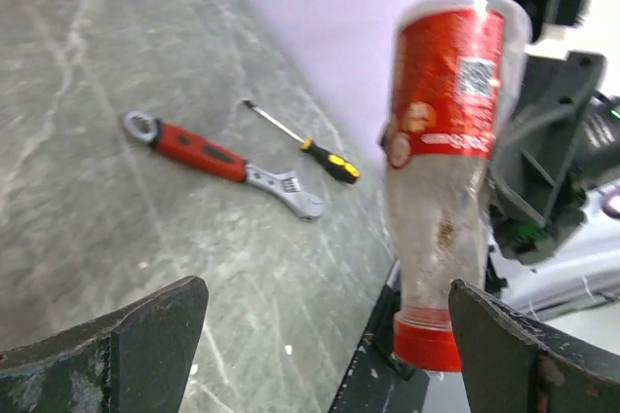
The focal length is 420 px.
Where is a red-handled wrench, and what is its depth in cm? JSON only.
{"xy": [184, 146], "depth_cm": 42.0}
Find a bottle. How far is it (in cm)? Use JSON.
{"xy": [463, 38], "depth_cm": 16.0}
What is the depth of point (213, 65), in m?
0.545
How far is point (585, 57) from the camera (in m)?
0.229
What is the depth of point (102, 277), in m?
0.316
